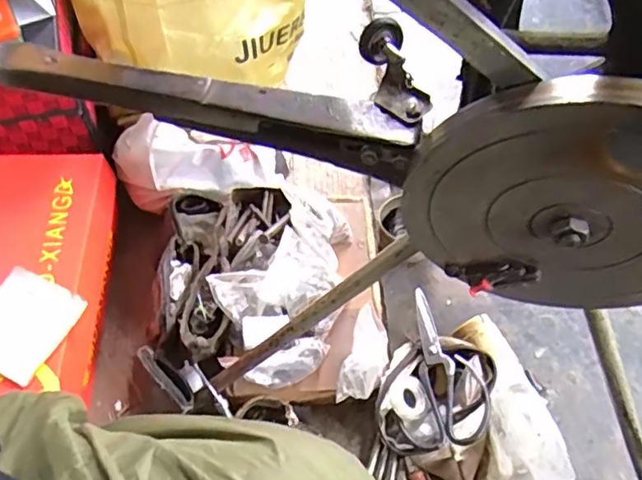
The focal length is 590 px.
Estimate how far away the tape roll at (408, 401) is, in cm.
63.3
